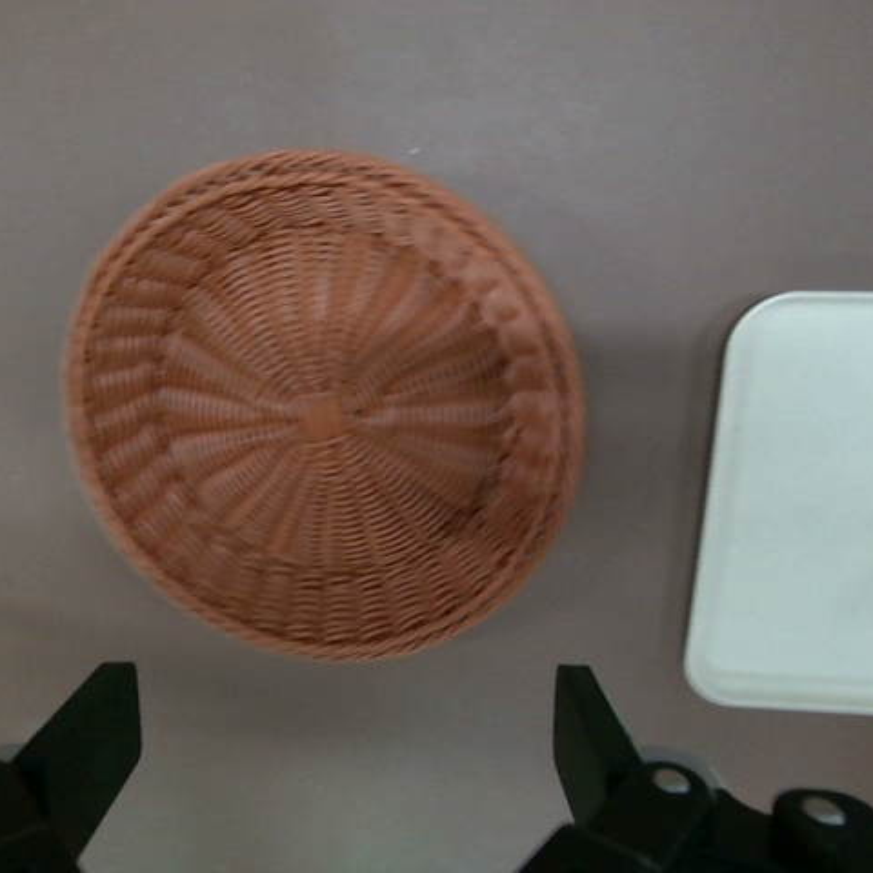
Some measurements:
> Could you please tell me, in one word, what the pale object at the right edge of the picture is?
Tray
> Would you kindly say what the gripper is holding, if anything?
Nothing, it is empty
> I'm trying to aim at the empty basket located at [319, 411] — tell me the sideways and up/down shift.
3.9 centimetres left; 2.8 centimetres up
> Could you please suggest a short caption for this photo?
Wicker basket beside a pale tray
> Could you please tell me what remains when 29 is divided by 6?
A remainder of 5
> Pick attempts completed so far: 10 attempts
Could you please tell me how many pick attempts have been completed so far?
10 attempts
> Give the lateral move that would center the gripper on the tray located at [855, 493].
28.1 centimetres right
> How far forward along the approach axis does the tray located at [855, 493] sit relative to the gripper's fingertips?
Around 25.2 centimetres
